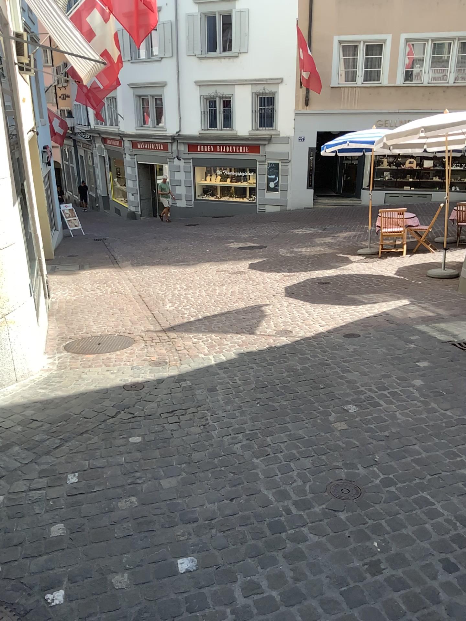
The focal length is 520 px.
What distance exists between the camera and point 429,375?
4055 mm

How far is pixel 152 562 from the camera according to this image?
2.26 metres

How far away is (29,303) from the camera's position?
4348 millimetres

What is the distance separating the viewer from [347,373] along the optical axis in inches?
166

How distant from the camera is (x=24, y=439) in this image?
3.32 meters

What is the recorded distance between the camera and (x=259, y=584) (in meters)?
2.10

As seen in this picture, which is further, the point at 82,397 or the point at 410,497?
the point at 82,397

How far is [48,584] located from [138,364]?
8.40 ft

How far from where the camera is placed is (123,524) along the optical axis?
8.27 ft

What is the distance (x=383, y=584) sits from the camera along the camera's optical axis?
6.74 ft

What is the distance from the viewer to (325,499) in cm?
261

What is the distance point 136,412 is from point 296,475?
1358mm

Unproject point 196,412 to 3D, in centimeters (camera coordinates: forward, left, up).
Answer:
(367, 26, -74)

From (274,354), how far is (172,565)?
8.74ft

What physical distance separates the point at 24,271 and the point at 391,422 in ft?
10.1

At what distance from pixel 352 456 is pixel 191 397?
54.1 inches

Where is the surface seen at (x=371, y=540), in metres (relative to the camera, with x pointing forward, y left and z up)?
(2.29, -0.61, -1.03)

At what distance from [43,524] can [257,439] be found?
131cm

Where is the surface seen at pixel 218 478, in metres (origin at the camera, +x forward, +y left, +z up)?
(2.86, 0.09, -0.94)
